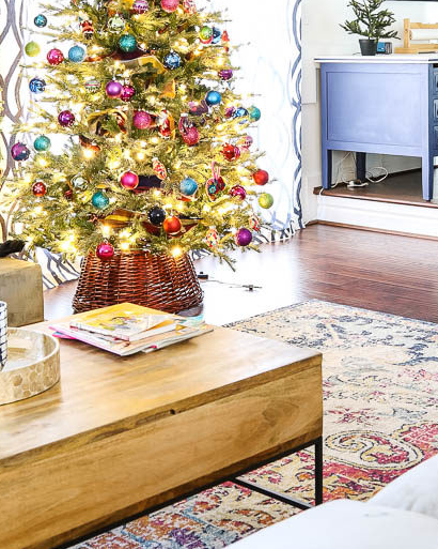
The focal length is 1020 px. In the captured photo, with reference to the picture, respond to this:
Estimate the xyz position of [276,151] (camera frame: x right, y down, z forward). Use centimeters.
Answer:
(33, -71, 587)

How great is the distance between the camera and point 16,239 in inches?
159

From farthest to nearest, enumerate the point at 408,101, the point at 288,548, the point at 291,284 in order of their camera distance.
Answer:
the point at 408,101, the point at 291,284, the point at 288,548

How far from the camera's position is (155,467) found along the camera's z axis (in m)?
2.00

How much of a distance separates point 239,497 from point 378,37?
416 cm

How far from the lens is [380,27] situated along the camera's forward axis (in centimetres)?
608

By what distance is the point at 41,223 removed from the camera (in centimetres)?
385

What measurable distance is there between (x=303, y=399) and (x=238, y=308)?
2.04 metres

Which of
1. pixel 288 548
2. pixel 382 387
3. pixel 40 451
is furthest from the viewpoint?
pixel 382 387

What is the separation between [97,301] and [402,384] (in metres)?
1.27

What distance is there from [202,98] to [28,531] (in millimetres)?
2405

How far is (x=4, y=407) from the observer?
1996 millimetres

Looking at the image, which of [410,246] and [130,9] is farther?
[410,246]

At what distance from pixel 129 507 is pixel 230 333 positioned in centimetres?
63

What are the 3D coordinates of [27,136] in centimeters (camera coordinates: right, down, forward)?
(-86, -62, 462)

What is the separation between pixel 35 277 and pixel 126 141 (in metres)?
0.60

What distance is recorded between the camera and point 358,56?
6037mm

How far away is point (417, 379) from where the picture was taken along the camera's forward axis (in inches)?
130

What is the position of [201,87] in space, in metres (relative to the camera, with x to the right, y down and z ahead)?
(-0.07, -0.72, 3.92)

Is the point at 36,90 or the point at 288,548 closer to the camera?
the point at 288,548

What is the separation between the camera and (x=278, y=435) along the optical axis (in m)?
2.22

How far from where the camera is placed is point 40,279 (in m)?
3.84

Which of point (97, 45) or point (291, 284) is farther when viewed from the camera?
point (291, 284)
